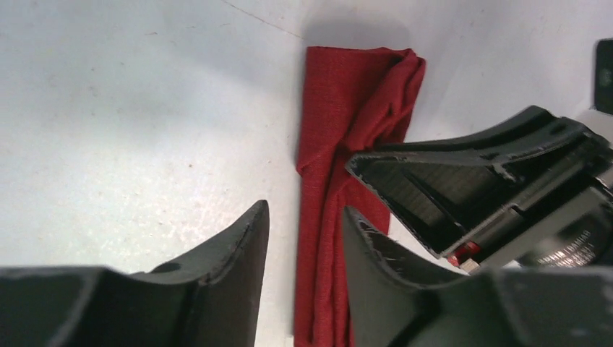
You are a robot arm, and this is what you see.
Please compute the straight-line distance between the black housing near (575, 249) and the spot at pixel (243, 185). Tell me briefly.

roughly 0.195 m

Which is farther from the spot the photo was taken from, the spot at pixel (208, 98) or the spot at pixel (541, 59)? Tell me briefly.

My answer is the spot at pixel (541, 59).

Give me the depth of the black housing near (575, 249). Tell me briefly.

The camera is 0.171 m from the black housing near (575, 249).

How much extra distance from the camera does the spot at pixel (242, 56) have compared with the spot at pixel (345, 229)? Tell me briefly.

I'd say 0.029 m.

